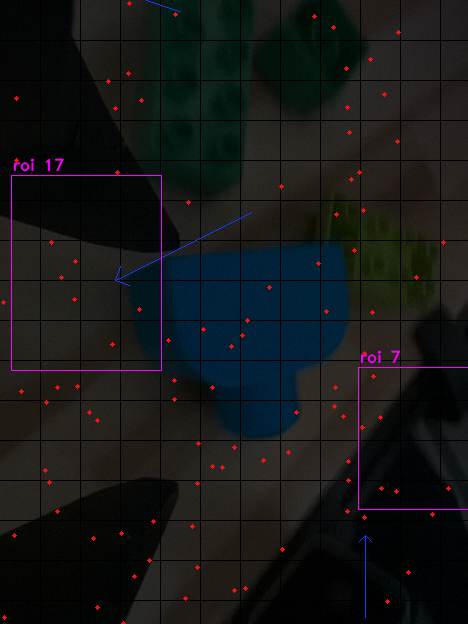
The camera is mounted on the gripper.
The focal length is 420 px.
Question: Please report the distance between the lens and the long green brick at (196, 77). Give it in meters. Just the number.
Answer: 0.125

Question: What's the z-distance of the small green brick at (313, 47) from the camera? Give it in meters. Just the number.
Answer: 0.153

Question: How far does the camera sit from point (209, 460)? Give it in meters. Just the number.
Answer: 0.146

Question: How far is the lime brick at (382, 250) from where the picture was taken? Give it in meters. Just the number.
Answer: 0.170

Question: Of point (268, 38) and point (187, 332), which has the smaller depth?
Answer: point (187, 332)

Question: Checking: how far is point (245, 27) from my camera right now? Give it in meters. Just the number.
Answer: 0.137

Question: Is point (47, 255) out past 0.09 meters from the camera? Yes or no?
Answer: yes

